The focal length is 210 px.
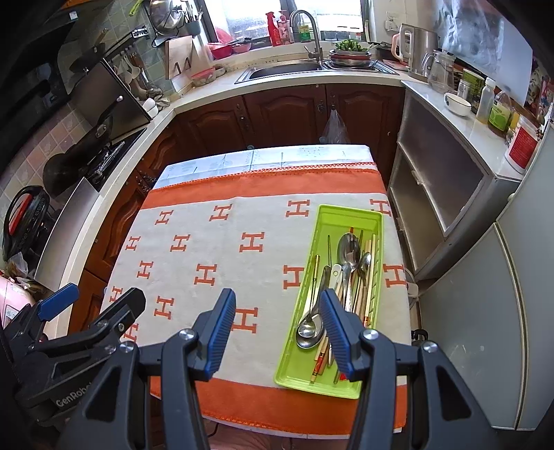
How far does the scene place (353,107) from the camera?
787 mm

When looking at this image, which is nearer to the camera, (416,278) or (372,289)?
(372,289)

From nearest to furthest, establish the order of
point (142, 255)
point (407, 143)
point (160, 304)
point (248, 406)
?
point (248, 406), point (160, 304), point (142, 255), point (407, 143)

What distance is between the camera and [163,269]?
0.410 meters

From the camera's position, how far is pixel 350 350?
72 mm

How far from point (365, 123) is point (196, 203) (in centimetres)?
85.4

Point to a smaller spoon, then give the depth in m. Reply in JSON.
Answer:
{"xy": [364, 260], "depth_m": 0.328}

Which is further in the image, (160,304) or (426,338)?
(426,338)

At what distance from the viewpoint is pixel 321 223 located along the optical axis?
39.1cm

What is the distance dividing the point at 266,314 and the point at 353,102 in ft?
3.048

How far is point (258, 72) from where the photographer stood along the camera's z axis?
3.066 feet

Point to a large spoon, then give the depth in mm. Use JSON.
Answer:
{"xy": [349, 248], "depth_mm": 328}

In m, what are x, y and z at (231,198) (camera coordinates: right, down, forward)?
(-0.109, -0.093, 0.482)

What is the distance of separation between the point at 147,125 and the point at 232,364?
101.1cm

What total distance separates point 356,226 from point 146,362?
0.381 metres

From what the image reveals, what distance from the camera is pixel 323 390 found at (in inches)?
8.81

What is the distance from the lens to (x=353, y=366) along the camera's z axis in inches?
2.63

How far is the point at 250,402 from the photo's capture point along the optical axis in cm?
24.8

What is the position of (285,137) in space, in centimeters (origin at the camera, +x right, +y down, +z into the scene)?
(3.7, -49.6, 96.2)

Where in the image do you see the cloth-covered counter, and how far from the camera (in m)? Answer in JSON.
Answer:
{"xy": [215, 277], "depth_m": 0.380}
